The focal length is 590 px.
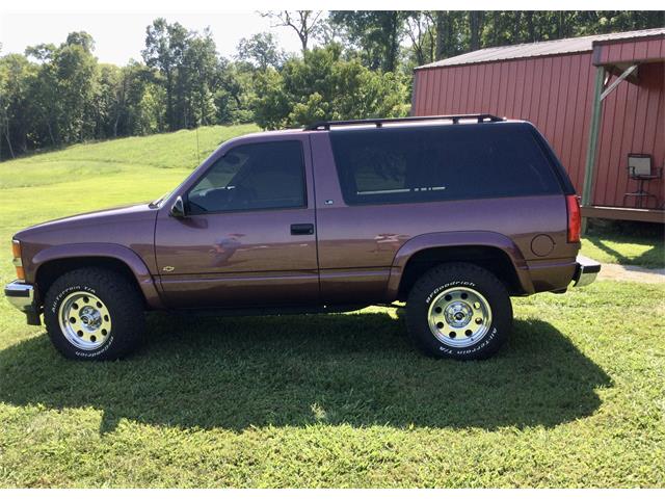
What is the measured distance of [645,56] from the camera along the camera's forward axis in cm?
995

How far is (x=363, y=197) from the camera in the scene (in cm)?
461

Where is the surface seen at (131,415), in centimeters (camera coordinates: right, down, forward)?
(-135, 111, 395)

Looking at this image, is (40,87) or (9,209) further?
(40,87)

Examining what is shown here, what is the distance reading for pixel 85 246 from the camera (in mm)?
4672

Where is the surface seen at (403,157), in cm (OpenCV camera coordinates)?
(56, -73, 468)

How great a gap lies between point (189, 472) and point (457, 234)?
254cm

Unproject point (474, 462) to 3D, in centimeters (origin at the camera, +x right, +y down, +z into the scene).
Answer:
(80, 120, 332)

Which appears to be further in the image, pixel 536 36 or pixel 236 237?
pixel 536 36

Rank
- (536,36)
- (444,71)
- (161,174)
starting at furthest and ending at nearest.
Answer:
(536,36) → (161,174) → (444,71)

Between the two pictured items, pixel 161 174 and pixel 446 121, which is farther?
pixel 161 174

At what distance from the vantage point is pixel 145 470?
3.34 meters

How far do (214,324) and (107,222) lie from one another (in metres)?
1.55

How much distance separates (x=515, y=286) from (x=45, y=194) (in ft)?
74.4

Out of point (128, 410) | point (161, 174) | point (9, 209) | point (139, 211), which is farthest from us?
point (161, 174)

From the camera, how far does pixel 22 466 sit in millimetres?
3420

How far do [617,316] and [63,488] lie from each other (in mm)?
5065

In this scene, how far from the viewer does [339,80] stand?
2675 cm

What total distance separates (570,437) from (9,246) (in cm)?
1048

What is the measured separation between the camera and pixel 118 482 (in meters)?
3.24

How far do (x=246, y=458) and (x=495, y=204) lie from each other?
260 centimetres

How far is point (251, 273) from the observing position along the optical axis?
4.64 metres

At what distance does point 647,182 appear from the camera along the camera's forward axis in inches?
450
